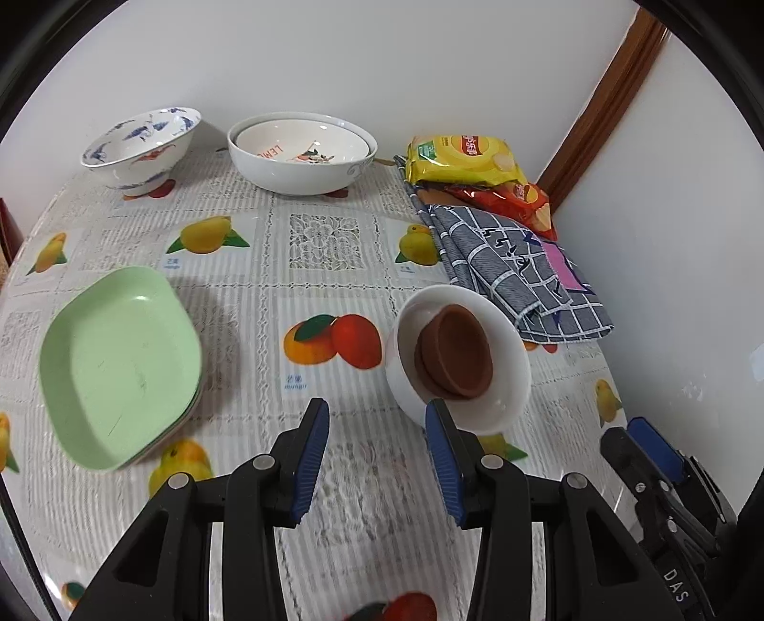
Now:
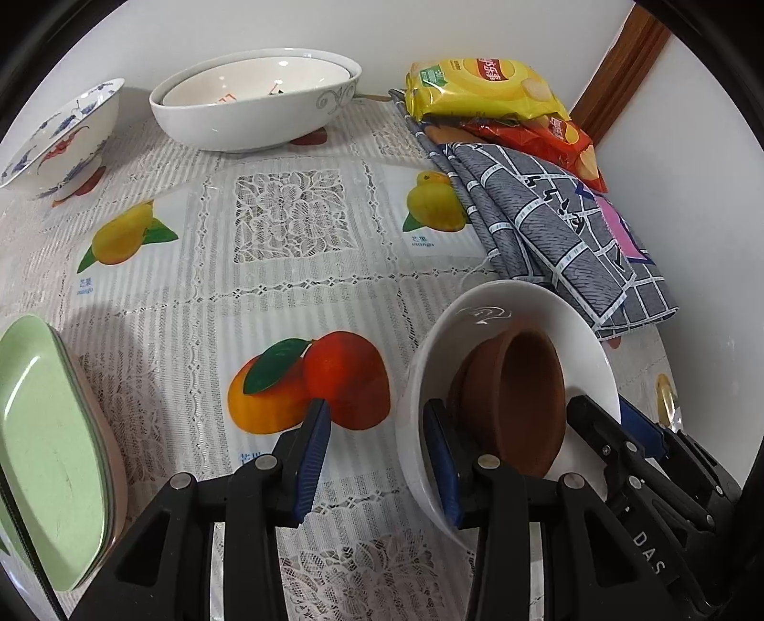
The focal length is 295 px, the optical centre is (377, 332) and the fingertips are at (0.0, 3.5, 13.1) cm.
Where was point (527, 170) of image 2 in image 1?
[485, 224]
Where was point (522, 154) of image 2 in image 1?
[485, 213]
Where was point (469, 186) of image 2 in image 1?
[441, 235]
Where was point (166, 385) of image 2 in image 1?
[241, 330]
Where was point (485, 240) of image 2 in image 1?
[449, 272]
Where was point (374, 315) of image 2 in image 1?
[374, 308]
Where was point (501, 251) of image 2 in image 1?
[458, 278]
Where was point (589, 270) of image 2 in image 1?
[513, 287]
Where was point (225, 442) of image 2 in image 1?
[279, 367]
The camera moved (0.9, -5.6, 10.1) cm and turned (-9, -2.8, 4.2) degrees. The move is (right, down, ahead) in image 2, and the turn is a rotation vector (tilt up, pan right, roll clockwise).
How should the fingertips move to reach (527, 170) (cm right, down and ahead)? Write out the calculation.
In image 1: (485, 224)
Lens distortion: too large to triangulate
Estimated depth ≈ 20.8 cm
Right of the camera ≈ 13.4 cm
Down from the camera ≈ -14.5 cm
Offset = (right, down, depth) - fingertips = (13.4, -14.5, 20.8) - (0.0, 3.5, 13.1) = (13.4, -18.0, 7.7) cm
Between the fingers? no
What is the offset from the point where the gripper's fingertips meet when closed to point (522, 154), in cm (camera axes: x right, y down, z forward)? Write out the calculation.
In image 1: (485, 213)
Lens distortion: too large to triangulate
Estimated depth ≈ 21.7 cm
Right of the camera ≈ 13.8 cm
Down from the camera ≈ -16.9 cm
Offset = (right, down, depth) - fingertips = (13.8, -16.9, 21.7) - (0.0, 3.5, 13.1) = (13.8, -20.4, 8.6) cm
Between the fingers? no
